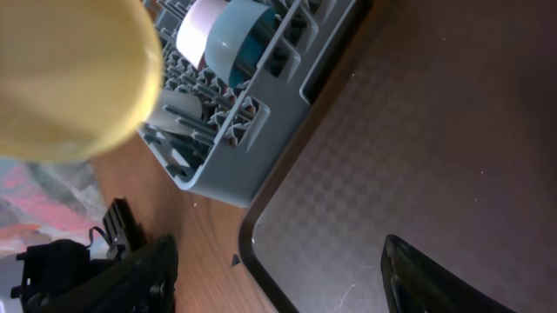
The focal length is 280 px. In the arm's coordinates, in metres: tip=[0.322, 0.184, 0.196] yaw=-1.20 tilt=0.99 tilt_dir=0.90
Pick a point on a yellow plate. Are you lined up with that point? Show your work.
Yellow plate: pixel (82, 55)
Where the gripper would land if lowered straight down: (418, 263)
Error right in the image ≈ -0.180 m
Error up in the image ≈ 0.158 m
Image right, in the arm's axes = (cos(yaw), sin(yaw)) = (cos(-1.20), sin(-1.20)) = (0.362, -0.932)
Image up, in the arm's axes = (-sin(yaw), cos(yaw)) = (0.932, 0.362)
Move = error right * image right + error up * image up = -0.180 * (0.362, -0.932) + 0.158 * (0.932, 0.362) = (0.082, 0.225) m
Goal = tip + move = (0.322, 0.184) + (0.082, 0.225) = (0.404, 0.409) m
Distance to move = sqrt(0.082^2 + 0.225^2) = 0.239 m
Lined up (within 0.02 m)? 0.239 >= 0.02, so no
